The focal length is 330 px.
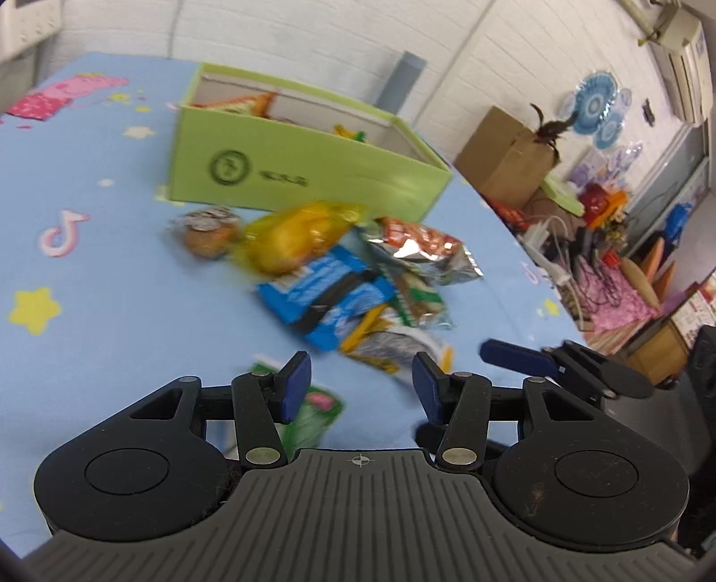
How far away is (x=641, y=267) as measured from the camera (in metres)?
2.140

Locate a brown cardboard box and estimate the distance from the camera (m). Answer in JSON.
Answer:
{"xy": [505, 156], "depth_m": 0.866}

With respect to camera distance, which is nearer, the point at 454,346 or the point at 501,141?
the point at 454,346

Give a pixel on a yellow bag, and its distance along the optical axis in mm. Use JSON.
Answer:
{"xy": [295, 237], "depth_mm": 239}

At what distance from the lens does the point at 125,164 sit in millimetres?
260

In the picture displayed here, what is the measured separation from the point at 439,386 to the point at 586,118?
1.458 meters

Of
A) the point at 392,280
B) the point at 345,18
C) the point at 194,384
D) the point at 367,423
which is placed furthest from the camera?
the point at 345,18

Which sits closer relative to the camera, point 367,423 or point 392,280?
point 367,423

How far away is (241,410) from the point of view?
7.7 centimetres

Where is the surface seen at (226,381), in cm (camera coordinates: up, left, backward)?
(-6.2, 8.5, -18.5)

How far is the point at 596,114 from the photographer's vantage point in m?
1.021

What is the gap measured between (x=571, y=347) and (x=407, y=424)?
0.133m

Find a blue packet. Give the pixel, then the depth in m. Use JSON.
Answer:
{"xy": [321, 296], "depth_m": 0.237}

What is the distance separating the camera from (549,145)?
85.1cm

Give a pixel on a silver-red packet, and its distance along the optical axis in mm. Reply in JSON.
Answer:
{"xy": [420, 250], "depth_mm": 290}

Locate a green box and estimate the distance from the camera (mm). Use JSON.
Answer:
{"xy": [308, 169], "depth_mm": 291}

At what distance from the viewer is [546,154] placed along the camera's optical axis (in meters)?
0.886

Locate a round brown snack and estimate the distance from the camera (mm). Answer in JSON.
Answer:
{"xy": [205, 232], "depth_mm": 220}

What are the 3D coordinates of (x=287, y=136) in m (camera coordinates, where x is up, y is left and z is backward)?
(0.121, 0.065, -0.257)

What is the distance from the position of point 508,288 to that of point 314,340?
326mm

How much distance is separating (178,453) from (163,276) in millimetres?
192

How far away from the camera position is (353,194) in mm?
331

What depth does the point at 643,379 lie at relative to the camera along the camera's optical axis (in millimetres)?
162
